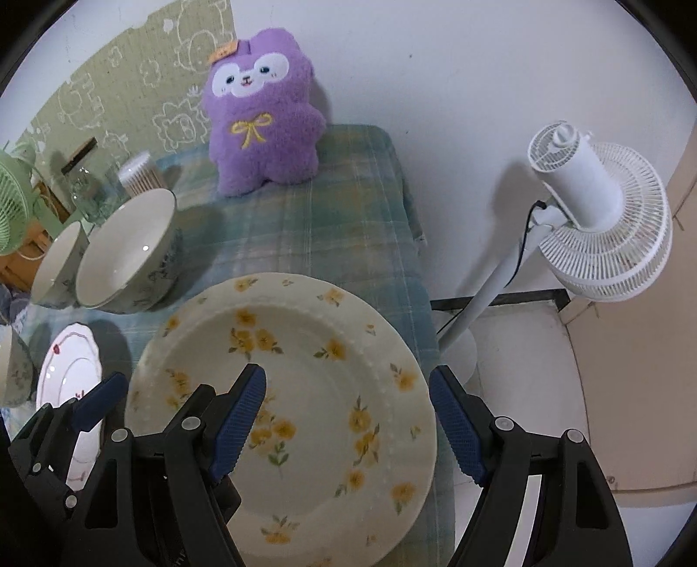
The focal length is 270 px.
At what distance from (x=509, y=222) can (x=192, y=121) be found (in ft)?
2.276

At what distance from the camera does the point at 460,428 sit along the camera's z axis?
0.255 ft

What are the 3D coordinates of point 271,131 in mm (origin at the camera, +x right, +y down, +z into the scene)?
(-75, -167, 225)

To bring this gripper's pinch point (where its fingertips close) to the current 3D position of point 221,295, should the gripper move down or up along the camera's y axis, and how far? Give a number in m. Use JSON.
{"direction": "up", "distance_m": 0.039}

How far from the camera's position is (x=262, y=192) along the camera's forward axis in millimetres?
273

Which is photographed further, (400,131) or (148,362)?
(400,131)

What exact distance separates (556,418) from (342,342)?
1.083 metres

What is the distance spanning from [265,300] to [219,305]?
1.38 inches

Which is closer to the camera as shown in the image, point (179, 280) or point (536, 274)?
point (179, 280)

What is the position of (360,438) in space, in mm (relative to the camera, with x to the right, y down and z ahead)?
(8, 80, 140)

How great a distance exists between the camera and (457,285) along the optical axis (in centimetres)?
81.0

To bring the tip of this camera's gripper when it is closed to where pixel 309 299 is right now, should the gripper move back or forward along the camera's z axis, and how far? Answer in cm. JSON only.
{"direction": "forward", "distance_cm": 3.9}

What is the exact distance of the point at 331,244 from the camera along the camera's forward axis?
22.9 centimetres

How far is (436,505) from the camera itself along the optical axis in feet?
0.415

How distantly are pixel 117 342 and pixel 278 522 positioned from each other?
0.743 feet

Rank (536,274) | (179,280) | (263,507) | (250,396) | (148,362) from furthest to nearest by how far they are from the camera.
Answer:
(536,274), (179,280), (148,362), (263,507), (250,396)

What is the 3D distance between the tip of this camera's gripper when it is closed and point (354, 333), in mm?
31

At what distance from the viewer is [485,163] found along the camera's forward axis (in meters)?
0.410

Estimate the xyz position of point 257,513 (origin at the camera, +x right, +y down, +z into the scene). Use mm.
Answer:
(-59, 142, 129)

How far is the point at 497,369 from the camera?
2.807ft

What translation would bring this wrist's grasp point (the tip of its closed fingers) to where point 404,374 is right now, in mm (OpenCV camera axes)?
(31, 4, 11)

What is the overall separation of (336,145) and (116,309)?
12.23 inches

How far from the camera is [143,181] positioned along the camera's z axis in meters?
0.253

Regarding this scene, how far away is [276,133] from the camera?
0.227m

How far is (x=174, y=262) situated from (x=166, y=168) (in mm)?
288

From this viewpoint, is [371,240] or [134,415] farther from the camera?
[371,240]

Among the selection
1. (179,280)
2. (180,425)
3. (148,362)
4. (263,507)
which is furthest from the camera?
(179,280)
